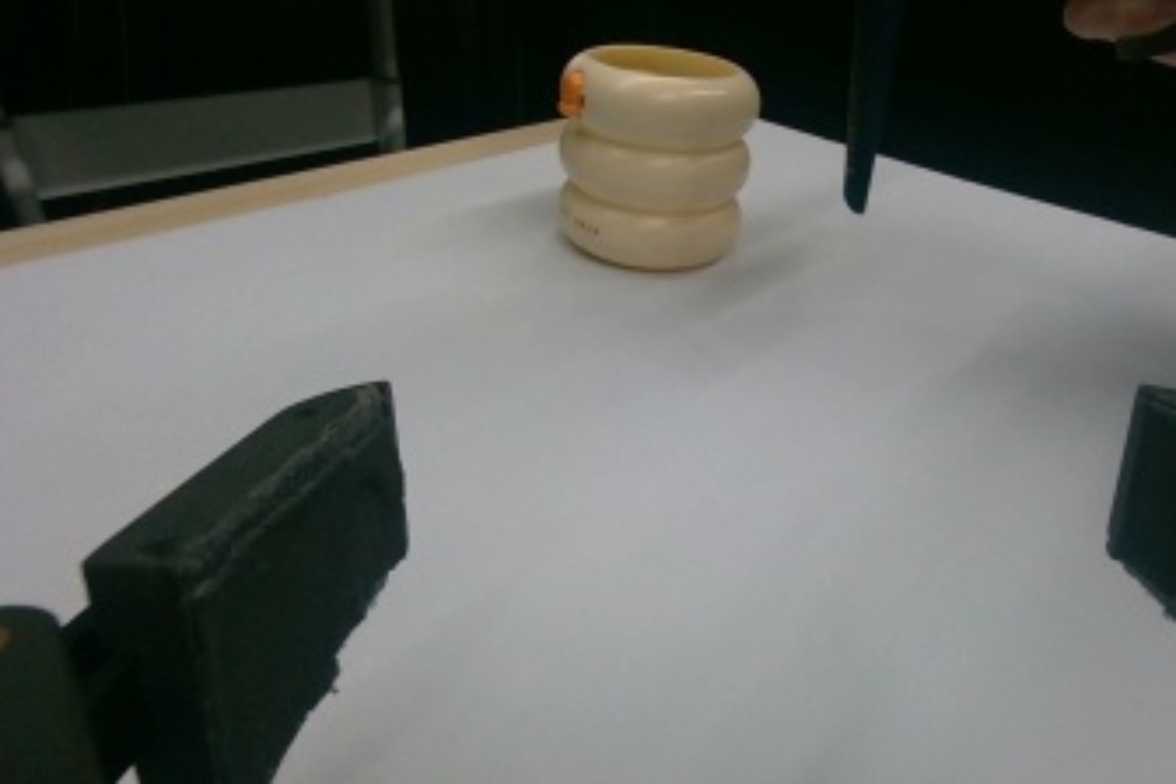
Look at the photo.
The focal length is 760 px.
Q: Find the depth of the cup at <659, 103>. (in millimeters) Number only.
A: 357
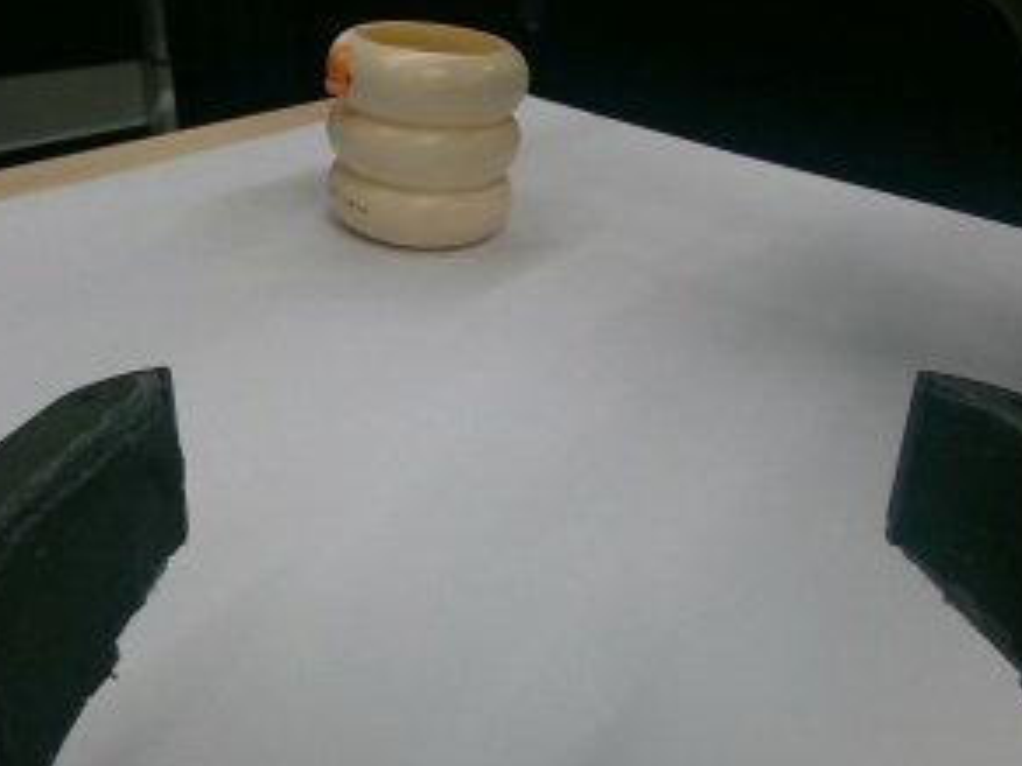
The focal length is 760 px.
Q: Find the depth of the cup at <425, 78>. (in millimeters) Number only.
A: 352
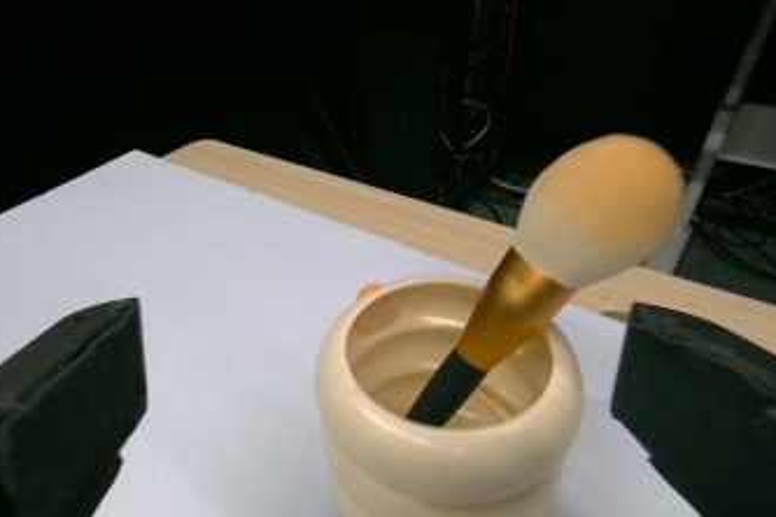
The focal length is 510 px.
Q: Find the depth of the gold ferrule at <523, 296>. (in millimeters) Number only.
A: 184
